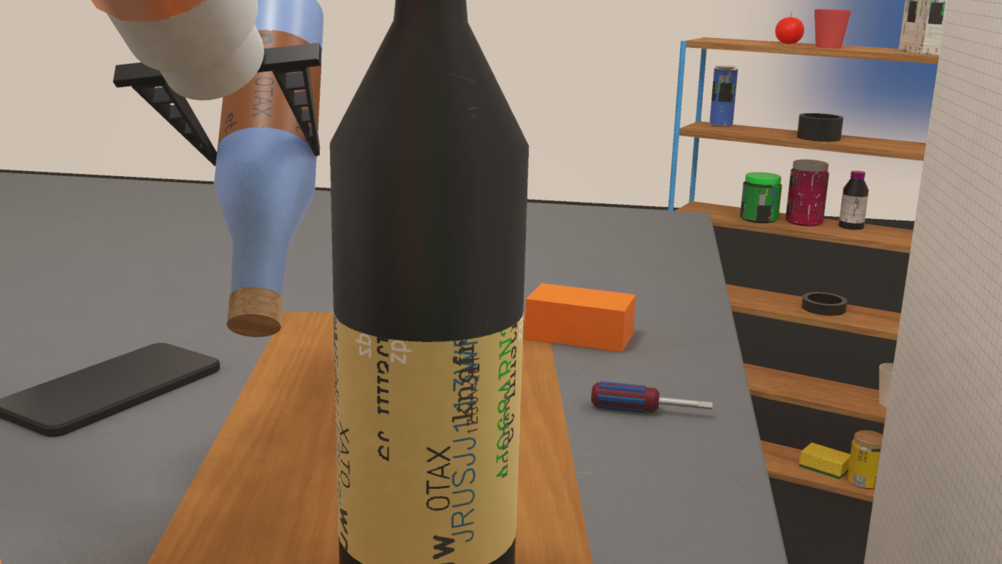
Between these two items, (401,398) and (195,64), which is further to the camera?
(195,64)

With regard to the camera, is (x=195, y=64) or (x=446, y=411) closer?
(x=446, y=411)

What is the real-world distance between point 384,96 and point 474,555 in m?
0.21

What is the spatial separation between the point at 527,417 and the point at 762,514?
0.614ft

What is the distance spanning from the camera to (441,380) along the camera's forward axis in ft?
1.47

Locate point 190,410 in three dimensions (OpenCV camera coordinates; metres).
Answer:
(-0.220, 0.091, 0.739)

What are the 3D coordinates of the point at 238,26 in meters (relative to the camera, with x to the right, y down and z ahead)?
(-0.129, -0.126, 0.512)

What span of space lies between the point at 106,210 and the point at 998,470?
3.437 feet

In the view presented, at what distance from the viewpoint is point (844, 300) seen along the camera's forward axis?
2.33 m

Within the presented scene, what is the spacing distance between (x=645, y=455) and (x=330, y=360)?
0.917ft

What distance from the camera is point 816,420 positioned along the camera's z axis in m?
2.73

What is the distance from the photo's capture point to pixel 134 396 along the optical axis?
0.74m

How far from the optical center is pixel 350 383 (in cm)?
46.4

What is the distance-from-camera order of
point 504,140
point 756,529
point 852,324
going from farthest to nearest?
point 852,324
point 756,529
point 504,140

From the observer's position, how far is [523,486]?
2.113 ft

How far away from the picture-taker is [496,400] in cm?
46.6

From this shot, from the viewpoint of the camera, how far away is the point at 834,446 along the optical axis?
258.4 cm

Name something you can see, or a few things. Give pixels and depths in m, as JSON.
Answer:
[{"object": "screwdriver", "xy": [635, 398], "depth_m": 0.747}, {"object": "bottle", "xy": [265, 172], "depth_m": 0.604}]
